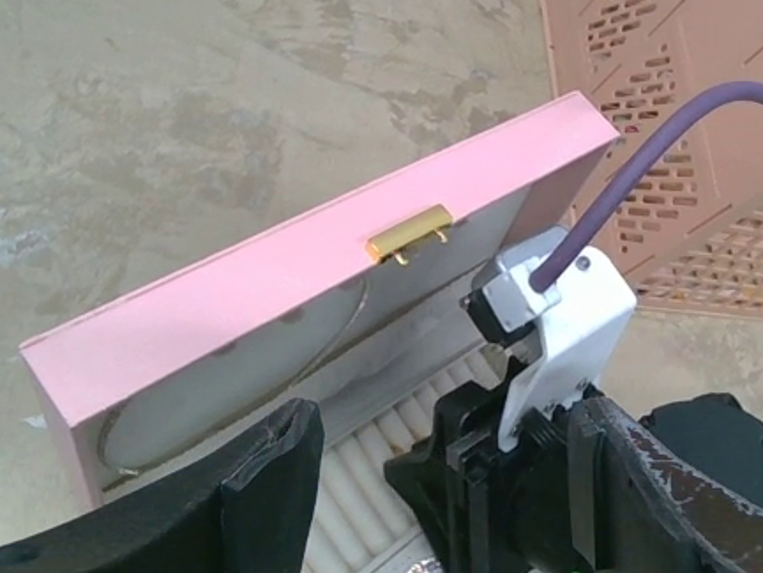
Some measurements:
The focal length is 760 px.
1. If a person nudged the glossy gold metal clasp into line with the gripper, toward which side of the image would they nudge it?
right
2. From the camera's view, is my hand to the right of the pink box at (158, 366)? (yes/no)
yes
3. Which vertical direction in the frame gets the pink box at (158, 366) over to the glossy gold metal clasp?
up
